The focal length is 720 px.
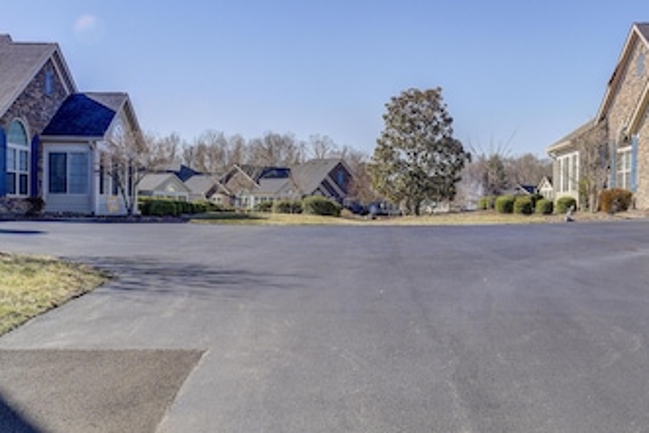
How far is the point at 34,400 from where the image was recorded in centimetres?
480

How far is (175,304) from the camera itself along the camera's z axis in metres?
7.86

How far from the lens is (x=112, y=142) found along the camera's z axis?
27.1m

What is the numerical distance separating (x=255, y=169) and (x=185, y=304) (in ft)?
216

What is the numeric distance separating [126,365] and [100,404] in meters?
0.87

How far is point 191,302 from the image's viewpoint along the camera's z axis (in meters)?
7.94

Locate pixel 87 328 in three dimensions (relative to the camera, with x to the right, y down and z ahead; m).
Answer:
(-2.22, 1.05, 6.81)

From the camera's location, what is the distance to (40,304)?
769cm

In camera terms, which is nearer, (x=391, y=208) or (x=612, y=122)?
(x=612, y=122)

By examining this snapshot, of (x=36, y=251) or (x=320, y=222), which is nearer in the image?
(x=36, y=251)

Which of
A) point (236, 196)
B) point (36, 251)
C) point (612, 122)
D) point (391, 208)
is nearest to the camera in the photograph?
point (36, 251)

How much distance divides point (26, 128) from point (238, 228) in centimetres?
1004

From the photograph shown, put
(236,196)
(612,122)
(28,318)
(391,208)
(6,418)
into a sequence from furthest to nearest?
(236,196)
(391,208)
(612,122)
(28,318)
(6,418)

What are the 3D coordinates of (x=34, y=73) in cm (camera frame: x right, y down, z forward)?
(-1000, -492, 2538)

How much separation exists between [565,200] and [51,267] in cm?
2481

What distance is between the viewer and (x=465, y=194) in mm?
69429

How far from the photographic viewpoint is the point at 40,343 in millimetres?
6239

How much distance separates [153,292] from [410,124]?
32.7 meters

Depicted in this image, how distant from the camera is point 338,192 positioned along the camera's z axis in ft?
211

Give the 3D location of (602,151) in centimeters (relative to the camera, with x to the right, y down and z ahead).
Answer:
(1175, -272, 3033)

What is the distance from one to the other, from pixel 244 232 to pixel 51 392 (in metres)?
13.2

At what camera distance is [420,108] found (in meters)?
39.8
